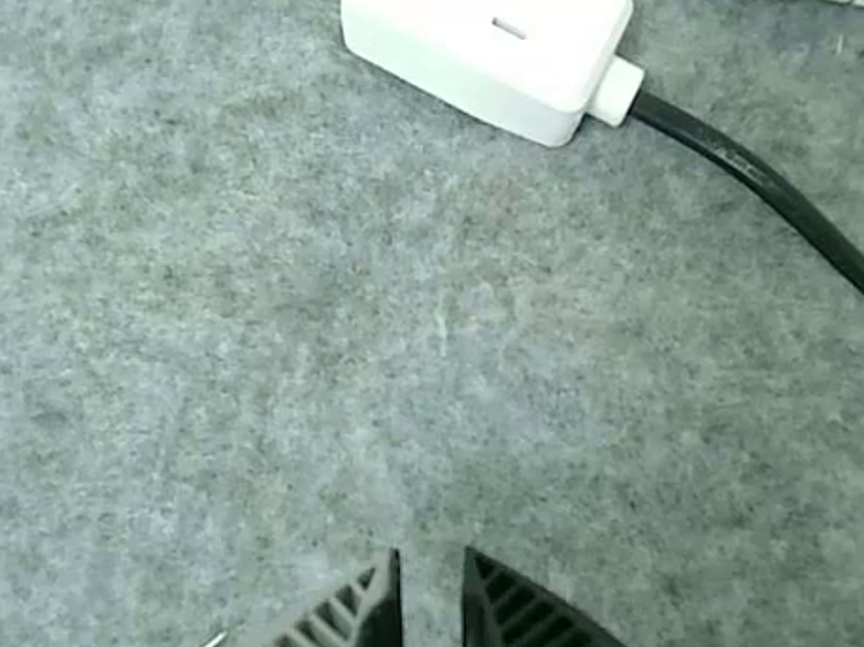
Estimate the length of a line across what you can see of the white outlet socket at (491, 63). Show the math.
Actual size ~ 4.1 cm
Endpoints: (370, 63), (612, 63)
Apparent size = 612 - 370 = 242 px
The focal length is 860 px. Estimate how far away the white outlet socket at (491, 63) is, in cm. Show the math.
Distance from the camera = focal length * actual size / apparent size = 860 * 4.1 / 242 = 14.6 cm
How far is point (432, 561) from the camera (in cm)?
14.3
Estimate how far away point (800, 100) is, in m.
0.151
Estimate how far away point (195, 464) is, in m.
0.145
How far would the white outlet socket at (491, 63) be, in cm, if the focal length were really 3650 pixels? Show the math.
Distance from the camera = focal length * actual size / apparent size = 3650 * 4.1 / 242 = 61.8 cm
